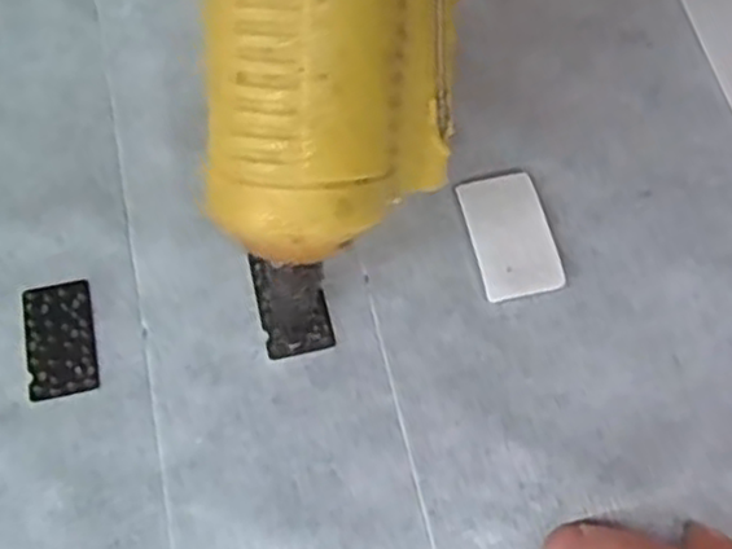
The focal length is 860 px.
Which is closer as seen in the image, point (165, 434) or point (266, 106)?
point (266, 106)

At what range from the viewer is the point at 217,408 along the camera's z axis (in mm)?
196

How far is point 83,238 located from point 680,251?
0.147 metres

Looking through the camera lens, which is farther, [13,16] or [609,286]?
[13,16]

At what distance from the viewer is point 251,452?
0.629 ft

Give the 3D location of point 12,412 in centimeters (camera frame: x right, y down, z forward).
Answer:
(-8.1, 3.2, 19.6)

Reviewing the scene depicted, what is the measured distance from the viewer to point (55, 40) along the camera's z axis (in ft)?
0.800

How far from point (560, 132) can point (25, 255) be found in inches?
5.50

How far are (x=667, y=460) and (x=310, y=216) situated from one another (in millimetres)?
94

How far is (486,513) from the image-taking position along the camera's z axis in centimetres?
18.4

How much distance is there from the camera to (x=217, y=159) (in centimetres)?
17.2

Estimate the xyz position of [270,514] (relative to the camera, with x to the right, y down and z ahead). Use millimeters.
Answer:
(-21, 52, 185)

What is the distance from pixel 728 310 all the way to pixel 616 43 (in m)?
0.080

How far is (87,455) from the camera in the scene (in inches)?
7.52

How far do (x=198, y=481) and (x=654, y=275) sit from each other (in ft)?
0.380

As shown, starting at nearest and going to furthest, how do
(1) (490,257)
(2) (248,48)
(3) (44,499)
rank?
(2) (248,48), (3) (44,499), (1) (490,257)

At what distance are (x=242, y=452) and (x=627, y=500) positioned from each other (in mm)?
84

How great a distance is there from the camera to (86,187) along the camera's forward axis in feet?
0.732

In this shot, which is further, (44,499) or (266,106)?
(44,499)

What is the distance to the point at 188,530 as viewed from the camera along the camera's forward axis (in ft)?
0.601

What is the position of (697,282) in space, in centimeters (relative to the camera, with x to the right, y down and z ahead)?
(7.8, 0.2, 20.5)

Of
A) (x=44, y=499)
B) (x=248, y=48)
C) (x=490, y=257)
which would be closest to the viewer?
(x=248, y=48)

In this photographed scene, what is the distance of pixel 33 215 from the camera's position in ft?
0.717
